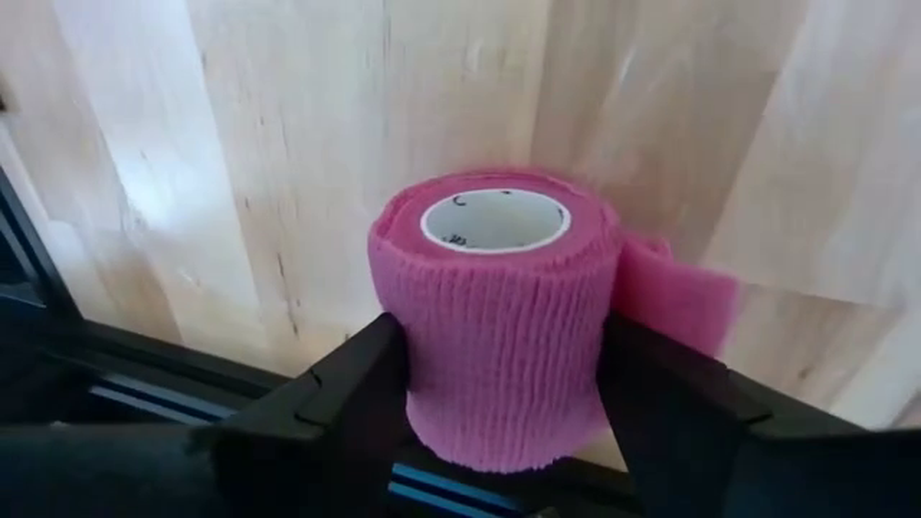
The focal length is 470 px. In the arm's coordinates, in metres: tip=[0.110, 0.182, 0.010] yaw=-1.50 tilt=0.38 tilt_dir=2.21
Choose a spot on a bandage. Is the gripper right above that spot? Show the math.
Bandage: at (495, 338)
Spot straight below the gripper: (502, 336)
Error right in the image: about 0.002 m
Error up in the image: about 0.014 m
Image right, in the arm's axes = (cos(yaw), sin(yaw)) = (cos(-1.50), sin(-1.50)) = (0.071, -0.997)
Image up, in the arm's axes = (-sin(yaw), cos(yaw)) = (0.997, 0.071)
Move = error right * image right + error up * image up = 0.002 * (0.071, -0.997) + 0.014 * (0.997, 0.071) = (0.014, -0.001) m
New position = tip + move = (0.110, 0.182) + (0.014, -0.001) = (0.124, 0.181) m
Length of the move = sqrt(0.014^2 + (-0.001)^2) = 0.014 m
Lined up (within 0.02 m)? 0.014 < 0.02, so yes
